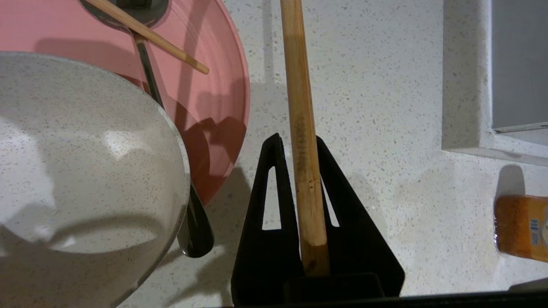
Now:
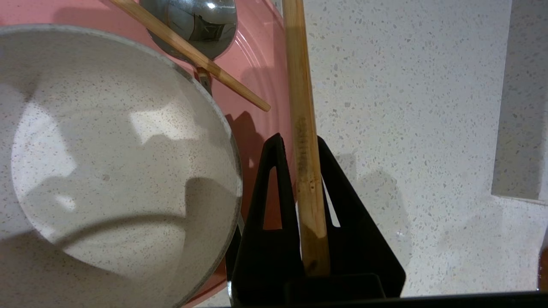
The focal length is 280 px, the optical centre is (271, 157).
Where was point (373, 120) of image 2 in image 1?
[317, 83]
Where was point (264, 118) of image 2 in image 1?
[205, 81]
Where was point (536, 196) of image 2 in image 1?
[477, 144]
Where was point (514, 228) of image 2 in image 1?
[467, 180]
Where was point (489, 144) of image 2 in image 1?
[435, 103]
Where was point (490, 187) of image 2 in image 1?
[440, 142]
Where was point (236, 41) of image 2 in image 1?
[172, 11]
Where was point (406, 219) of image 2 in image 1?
[359, 174]
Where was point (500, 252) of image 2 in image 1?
[456, 203]
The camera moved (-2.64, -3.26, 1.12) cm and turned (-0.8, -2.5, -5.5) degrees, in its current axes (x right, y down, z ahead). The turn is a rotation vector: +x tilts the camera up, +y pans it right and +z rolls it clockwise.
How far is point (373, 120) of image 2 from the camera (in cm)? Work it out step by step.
Same point in image 1: (317, 83)
Lens distortion: small
Corrected for the turn = (317, 83) rotated by (0.8, 2.5, 5.5) degrees = (337, 84)
Parallax in x = 337 - 373 = -36 px
Pixels from centre = 337 - 271 = 66 px
Depth = (focal length * move right - pixels from centre * move ahead) / parallax = (280 * (-2.64) - 66 * 1.12) / (-36) = (-739.2 - 73.92) / (-36) = -813.12 / (-36) = 22.6 cm
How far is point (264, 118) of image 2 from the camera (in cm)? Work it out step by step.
Same point in image 1: (205, 81)
Lens distortion: small
Corrected for the turn = (205, 81) rotated by (0.8, 2.5, 5.5) degrees = (225, 72)
Parallax in y = 72 - 118 = -46 px
Pixels from centre = 72 - 157 = -85 px
Depth = (focal length * move down - pixels from centre * move ahead) / parallax = (280 * (-3.26) - (-85) * 1.12) / (-46) = (-912.8 - (-95.2)) / (-46) = -817.6 / (-46) = 17.8 cm
